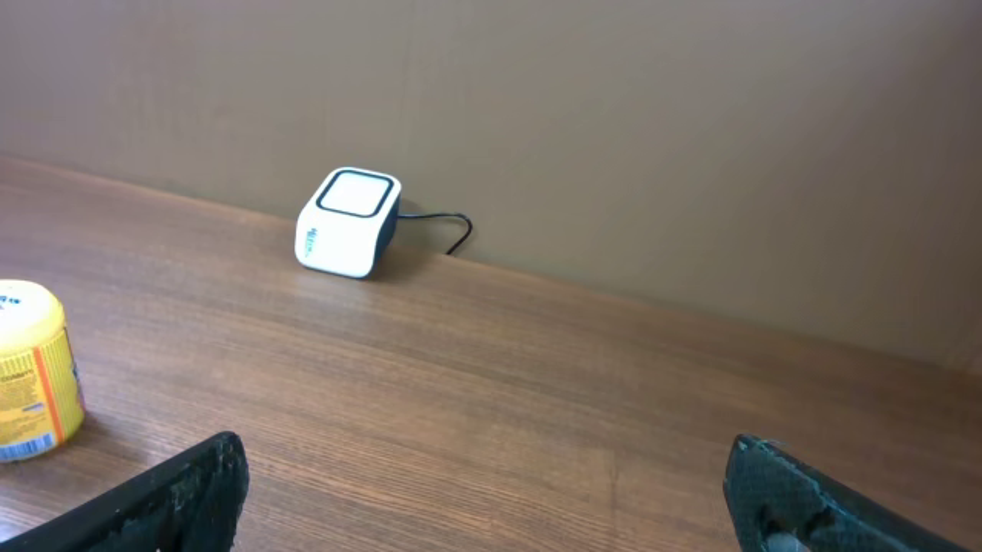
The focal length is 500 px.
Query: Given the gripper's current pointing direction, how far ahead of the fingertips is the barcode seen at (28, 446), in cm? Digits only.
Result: 14
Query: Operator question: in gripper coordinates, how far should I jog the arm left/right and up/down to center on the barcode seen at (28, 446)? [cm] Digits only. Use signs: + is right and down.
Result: -26, 13
